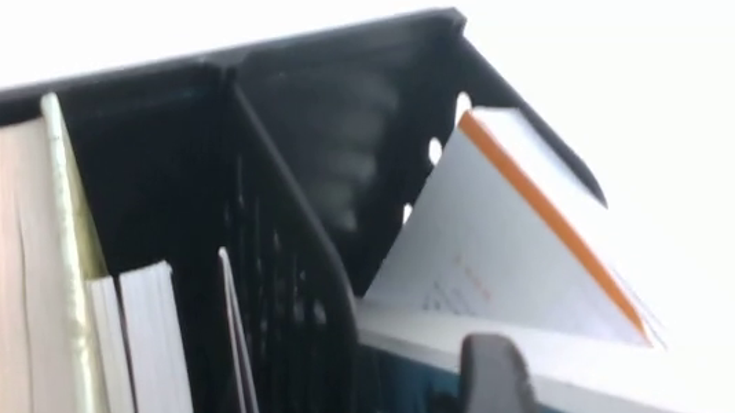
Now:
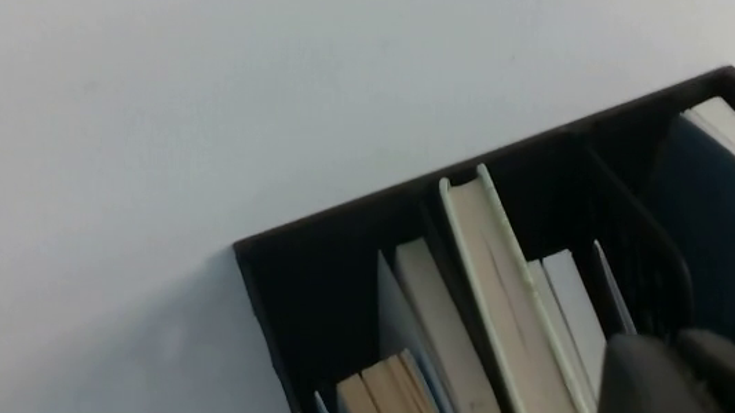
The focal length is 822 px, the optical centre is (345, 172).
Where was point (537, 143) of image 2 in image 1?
[156, 76]
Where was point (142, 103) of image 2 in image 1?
out of view
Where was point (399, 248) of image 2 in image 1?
out of view
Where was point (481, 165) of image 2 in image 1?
[48, 97]
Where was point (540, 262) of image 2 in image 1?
[114, 282]
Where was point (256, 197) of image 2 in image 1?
out of view
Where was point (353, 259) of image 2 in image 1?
out of view
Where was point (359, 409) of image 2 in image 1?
out of view
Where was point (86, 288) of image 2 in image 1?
out of view
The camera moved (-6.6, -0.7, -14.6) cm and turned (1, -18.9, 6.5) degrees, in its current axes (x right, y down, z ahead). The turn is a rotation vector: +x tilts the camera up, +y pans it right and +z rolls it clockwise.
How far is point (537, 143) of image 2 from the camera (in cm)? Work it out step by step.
In image 1: (156, 76)
Lens distortion: small
Without the rotation = (156, 76) rotated by (-1, 18.9, -6.5) degrees = (422, 99)
Shift in x = 422 − 537 = -115 px
Pixels from centre = 422 − 345 = 77 px
Depth = (focal length × move right − pixels from centre × move ahead) ÷ shift = (822 × (-6.6) − 77 × (-14.6)) ÷ (-115) = (-5425.2 − (-1124.2)) ÷ (-115) = -4301 ÷ (-115) = 37.4 cm
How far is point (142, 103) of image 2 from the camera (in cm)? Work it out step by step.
In image 1: out of view, so can't triangulate
Depth by eye ≈ 30.9 cm
